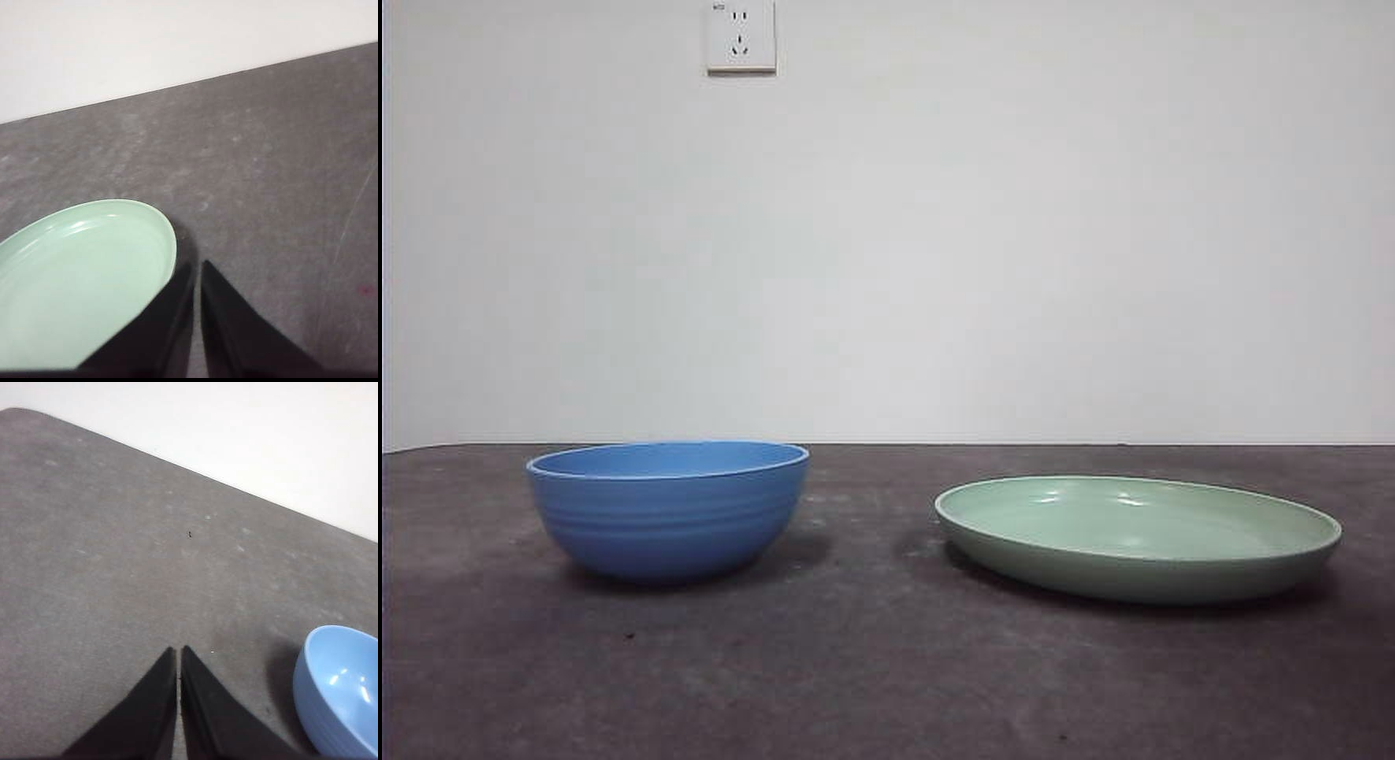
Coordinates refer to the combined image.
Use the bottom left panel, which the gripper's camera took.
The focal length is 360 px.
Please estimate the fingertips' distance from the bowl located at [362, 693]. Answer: 0.26 metres
